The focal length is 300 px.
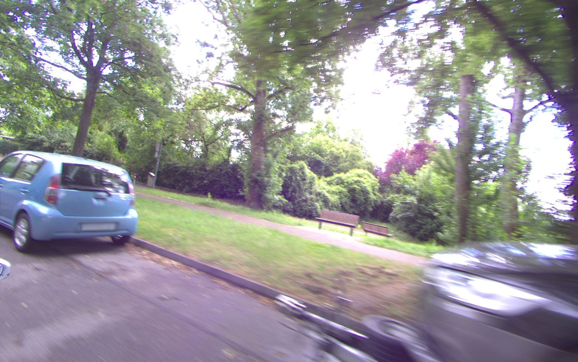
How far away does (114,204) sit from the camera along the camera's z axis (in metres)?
5.21

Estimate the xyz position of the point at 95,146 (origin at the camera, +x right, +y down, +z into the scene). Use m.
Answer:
(-17.86, -3.79, 27.29)

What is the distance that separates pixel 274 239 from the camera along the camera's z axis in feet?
26.0

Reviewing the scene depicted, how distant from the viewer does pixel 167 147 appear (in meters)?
25.3

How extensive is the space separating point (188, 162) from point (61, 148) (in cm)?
1328

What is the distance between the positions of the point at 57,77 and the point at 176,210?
40.8 ft

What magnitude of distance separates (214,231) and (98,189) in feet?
9.29

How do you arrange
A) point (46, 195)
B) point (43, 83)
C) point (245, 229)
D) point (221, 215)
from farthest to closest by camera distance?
point (43, 83), point (221, 215), point (245, 229), point (46, 195)

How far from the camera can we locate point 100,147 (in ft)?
88.9

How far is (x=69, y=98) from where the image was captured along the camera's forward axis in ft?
47.6

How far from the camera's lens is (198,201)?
1526cm

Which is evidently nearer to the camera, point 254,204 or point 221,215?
point 221,215

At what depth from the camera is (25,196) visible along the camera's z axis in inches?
182

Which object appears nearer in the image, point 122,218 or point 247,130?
point 122,218

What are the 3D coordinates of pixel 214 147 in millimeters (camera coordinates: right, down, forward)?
(-7121, -3772, 27985)

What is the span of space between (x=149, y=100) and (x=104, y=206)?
12.5 metres

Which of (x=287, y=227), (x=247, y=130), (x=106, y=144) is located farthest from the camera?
(x=106, y=144)

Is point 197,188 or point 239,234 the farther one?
point 197,188

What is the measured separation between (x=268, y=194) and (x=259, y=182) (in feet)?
4.44

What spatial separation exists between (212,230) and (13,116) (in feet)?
60.2

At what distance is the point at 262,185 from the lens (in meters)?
15.4

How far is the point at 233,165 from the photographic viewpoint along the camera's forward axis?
76.7 feet

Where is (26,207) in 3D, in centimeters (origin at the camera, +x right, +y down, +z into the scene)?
(-395, 26, 445)
